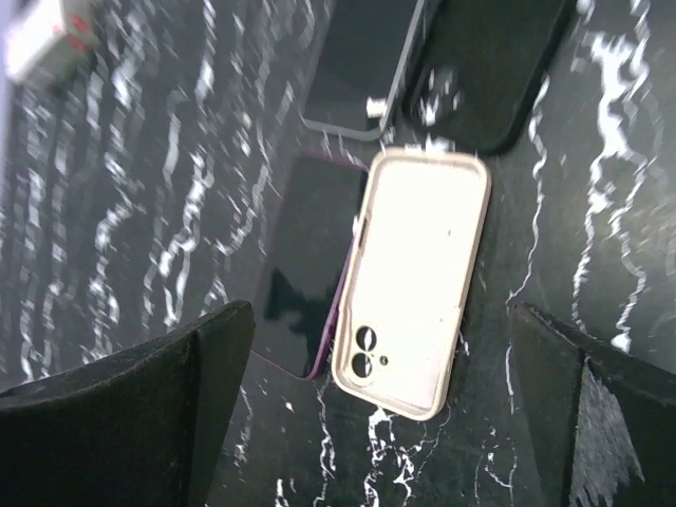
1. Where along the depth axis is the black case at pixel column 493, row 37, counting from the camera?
25.6 centimeters.
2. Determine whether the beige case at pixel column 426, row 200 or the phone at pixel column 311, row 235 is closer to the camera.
The beige case.
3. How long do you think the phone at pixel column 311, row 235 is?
15.0 centimeters.
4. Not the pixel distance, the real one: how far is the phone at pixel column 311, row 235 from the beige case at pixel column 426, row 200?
9.1 centimeters.
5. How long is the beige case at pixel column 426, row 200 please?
15.5 centimeters.
